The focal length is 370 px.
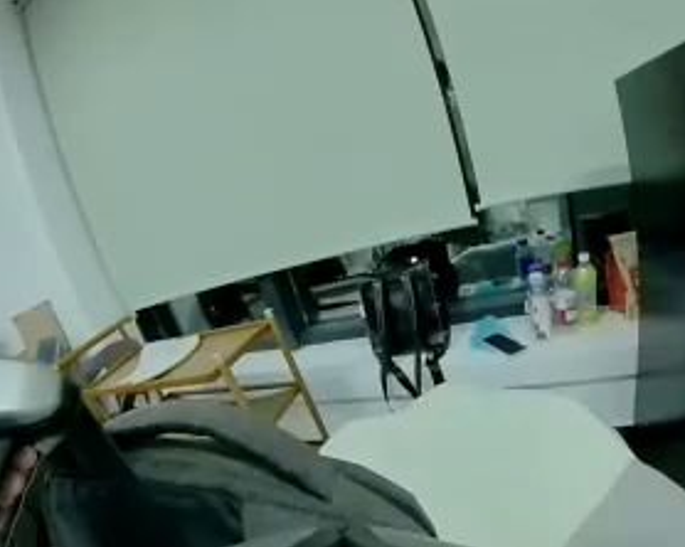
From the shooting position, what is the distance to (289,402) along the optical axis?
3.235ft

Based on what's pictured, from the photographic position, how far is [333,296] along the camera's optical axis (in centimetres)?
194.5

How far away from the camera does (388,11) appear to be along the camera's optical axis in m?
0.997

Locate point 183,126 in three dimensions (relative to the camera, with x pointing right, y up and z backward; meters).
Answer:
(-0.588, 0.562, -1.335)

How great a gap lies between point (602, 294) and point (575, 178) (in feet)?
1.357

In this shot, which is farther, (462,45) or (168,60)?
(168,60)

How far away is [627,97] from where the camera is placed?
24.80 inches

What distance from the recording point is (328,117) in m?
1.150

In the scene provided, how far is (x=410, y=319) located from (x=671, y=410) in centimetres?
73.0

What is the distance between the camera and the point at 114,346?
4.607 ft

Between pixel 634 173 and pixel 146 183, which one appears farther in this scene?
pixel 146 183

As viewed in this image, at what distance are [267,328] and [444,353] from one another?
0.550m

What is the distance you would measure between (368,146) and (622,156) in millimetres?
728

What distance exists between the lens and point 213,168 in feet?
4.424

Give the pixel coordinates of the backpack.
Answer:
(208,474)

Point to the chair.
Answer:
(528, 457)

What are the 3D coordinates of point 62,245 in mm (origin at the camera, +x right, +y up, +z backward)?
(-1340, 179, -1581)

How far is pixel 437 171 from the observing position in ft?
3.583

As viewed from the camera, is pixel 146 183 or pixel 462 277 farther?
pixel 462 277
